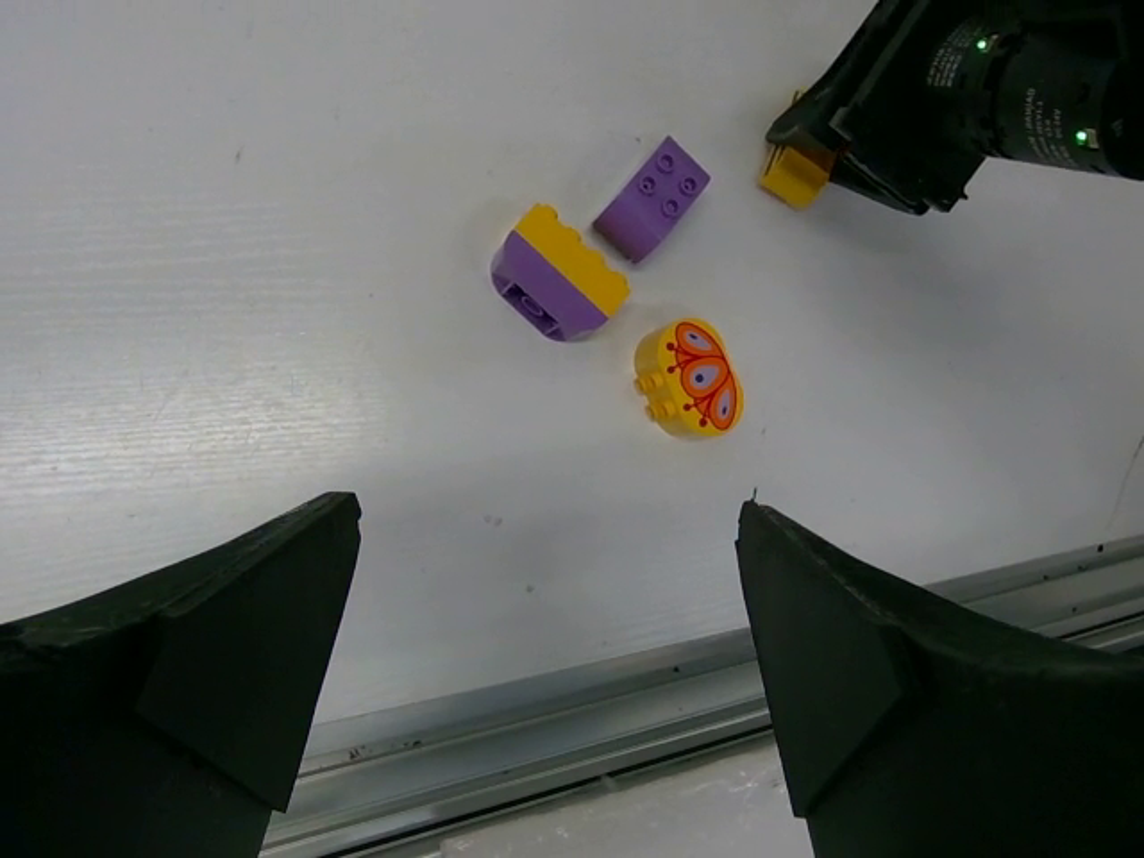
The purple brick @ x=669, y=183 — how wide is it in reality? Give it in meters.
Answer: Roughly 0.031 meters.
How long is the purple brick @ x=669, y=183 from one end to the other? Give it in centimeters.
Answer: Roughly 6.0 centimeters.
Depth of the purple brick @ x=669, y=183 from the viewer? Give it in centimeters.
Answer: Roughly 35.1 centimeters.
